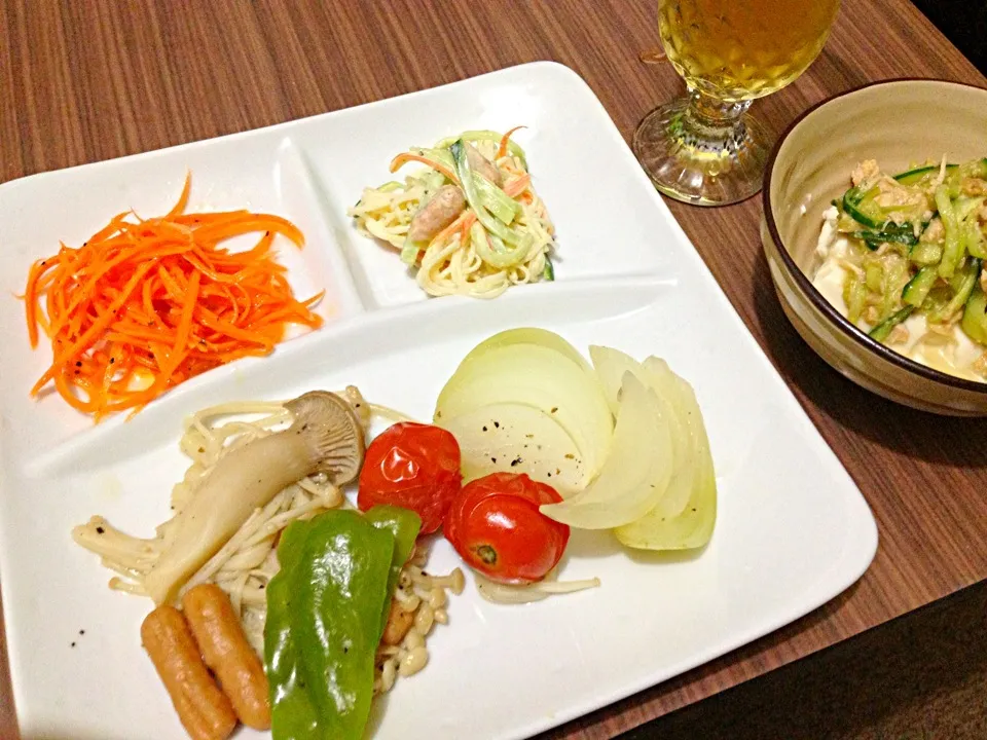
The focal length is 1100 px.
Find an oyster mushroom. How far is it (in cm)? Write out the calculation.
Location: (257, 483)
Edges: (144, 578), (352, 407)
Span in the image = sqrt((352 - 144)^2 + (578 - 407)^2) = 269 px
True span: about 7.5 cm
Distance = focal length * true span / span in the image = 1100 * 7.5 / 269 = 30.7 cm
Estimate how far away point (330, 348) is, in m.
0.345
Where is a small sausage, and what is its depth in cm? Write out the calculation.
Location: (228, 653)
Edges: (196, 586), (265, 729)
Span in the image = sqrt((265 - 196)^2 + (729 - 586)^2) = 159 px
True span: about 4.0 cm
Distance = focal length * true span / span in the image = 1100 * 4.0 / 159 = 27.7 cm
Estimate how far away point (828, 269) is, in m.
0.339
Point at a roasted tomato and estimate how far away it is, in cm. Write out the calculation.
Location: (506, 528)
Edges: (455, 497), (558, 559)
Span in the image = sqrt((558 - 455)^2 + (559 - 497)^2) = 120 px
True span: about 3.2 cm
Distance = focal length * true span / span in the image = 1100 * 3.2 / 120 = 29.3 cm
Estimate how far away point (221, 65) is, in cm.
41.9
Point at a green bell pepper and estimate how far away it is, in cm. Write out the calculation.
Location: (401, 544)
Edges: (378, 640), (398, 507)
Span in the image = sqrt((398 - 378)^2 + (640 - 507)^2) = 134 px
True span: about 3.6 cm
Distance = focal length * true span / span in the image = 1100 * 3.6 / 134 = 29.6 cm
